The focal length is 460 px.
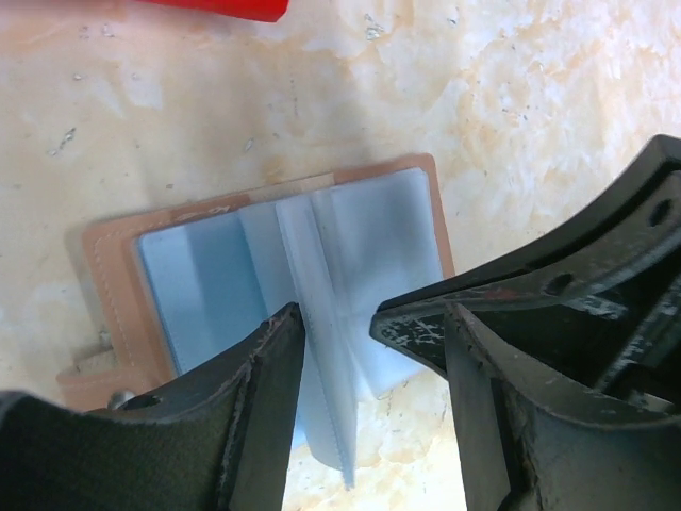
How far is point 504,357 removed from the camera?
9.6cm

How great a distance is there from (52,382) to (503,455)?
0.463ft

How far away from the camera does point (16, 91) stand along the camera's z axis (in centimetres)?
14.6

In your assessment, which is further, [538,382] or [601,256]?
[601,256]

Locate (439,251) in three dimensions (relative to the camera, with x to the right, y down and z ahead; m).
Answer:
(0.053, -0.002, 0.242)

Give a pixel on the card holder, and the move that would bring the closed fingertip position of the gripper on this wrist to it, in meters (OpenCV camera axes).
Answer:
(192, 289), offset (-0.065, -0.007, 0.023)

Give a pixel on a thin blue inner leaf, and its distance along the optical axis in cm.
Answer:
(325, 351), 18.7 cm

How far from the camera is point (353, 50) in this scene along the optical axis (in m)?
0.21

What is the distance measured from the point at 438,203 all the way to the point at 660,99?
0.976 ft

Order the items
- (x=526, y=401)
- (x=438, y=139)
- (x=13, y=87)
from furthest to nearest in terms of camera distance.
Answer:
(x=438, y=139) > (x=13, y=87) > (x=526, y=401)

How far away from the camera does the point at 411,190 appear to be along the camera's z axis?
223 millimetres

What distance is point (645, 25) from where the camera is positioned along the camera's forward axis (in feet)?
1.21

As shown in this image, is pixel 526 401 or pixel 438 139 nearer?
pixel 526 401

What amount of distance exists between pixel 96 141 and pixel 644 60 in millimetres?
420

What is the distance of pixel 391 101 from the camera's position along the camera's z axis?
0.733ft

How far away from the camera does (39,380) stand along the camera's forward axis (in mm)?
150

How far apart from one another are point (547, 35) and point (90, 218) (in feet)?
0.95

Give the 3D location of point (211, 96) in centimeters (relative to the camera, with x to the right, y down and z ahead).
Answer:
(-4.9, -6.0, 17.7)

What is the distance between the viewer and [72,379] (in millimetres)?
155
